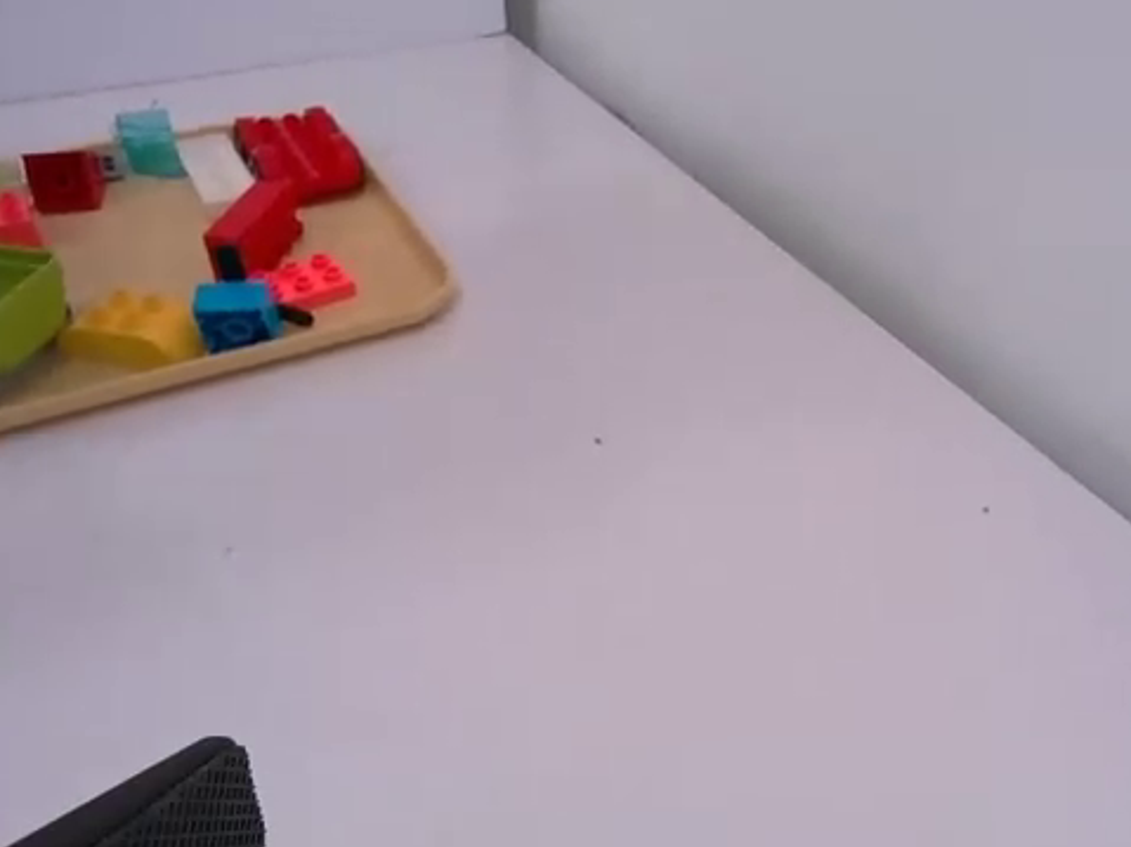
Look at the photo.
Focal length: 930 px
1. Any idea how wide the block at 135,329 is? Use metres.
Around 0.037m, I'd say.
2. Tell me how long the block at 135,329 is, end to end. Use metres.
Roughly 0.057m.
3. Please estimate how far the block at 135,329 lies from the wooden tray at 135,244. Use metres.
I get 0.122m.
